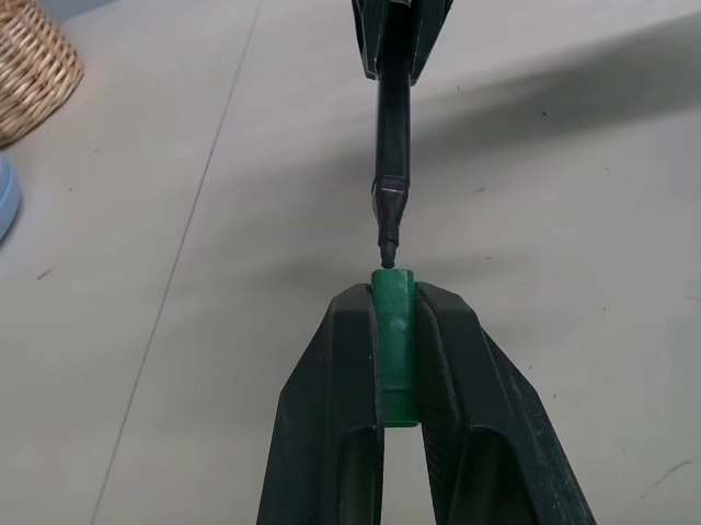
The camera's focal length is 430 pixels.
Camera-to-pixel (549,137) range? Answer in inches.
Somewhere near 9.4 inches.

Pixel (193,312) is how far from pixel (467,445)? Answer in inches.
Approximately 8.8 inches.

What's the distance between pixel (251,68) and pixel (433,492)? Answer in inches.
Roughly 16.4 inches in a straight line.

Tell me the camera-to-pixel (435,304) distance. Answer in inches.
I'd estimate 3.3 inches.

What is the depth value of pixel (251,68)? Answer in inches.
Looks like 16.0 inches.

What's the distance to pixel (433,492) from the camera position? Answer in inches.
Around 2.9 inches.

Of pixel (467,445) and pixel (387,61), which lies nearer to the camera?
That's pixel (467,445).

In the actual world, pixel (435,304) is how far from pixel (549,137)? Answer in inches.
About 7.8 inches, straight-line.

